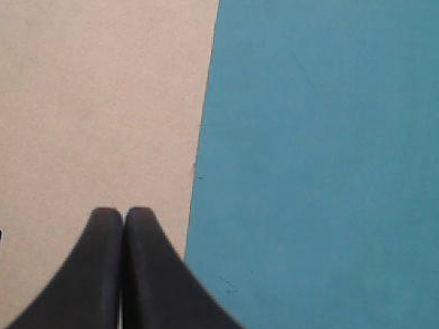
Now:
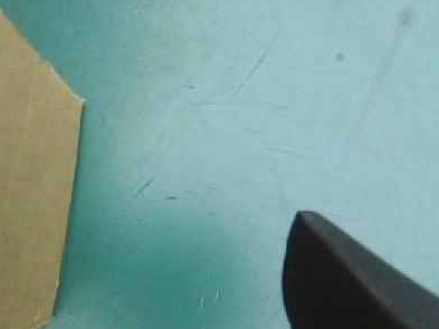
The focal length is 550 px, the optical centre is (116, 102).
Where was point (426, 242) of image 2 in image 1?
[149, 3]
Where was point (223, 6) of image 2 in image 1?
out of view
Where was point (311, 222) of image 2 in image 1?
on the gripper
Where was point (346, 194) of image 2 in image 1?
out of view
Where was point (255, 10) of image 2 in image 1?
out of view
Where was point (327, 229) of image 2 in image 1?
on the gripper
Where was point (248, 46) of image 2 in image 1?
out of view
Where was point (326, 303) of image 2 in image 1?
on the gripper
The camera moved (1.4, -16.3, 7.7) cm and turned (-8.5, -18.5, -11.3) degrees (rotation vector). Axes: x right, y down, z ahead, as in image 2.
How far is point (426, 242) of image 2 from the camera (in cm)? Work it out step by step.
Match in image 1: (149, 3)
Lens distortion: small
Without the rotation = (149, 3) rotated by (8.5, 18.5, 11.3) degrees = (373, -68)
Parallax in y = -68 - 242 = -310 px
Pixels from centre = -68 - 102 = -170 px
Depth = (focal length * move down - pixels from centre * move ahead) / parallax = (550 * (-16.3) - (-170) * 7.7) / (-310) = (-8965 - (-1309)) / (-310) = -7656 / (-310) = 24.7 cm
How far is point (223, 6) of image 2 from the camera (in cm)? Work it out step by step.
Match in image 1: out of view, so can't triangulate
Estimated depth: about 28.2 cm
